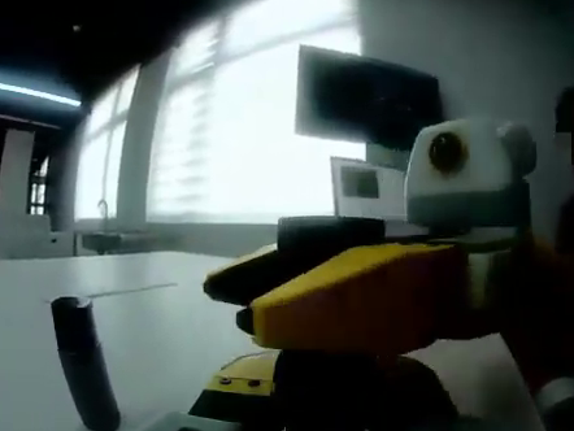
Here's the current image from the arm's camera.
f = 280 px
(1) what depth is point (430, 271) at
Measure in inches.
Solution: Approx. 2.7 in
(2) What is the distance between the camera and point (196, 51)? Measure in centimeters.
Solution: Approx. 188.7 cm
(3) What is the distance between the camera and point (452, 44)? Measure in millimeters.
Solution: Approx. 968 mm
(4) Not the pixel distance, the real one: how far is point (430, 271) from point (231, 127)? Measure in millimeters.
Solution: Approx. 1679 mm
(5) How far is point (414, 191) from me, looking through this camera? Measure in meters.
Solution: Approx. 0.170 m
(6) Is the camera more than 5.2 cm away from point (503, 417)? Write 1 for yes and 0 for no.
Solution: 1
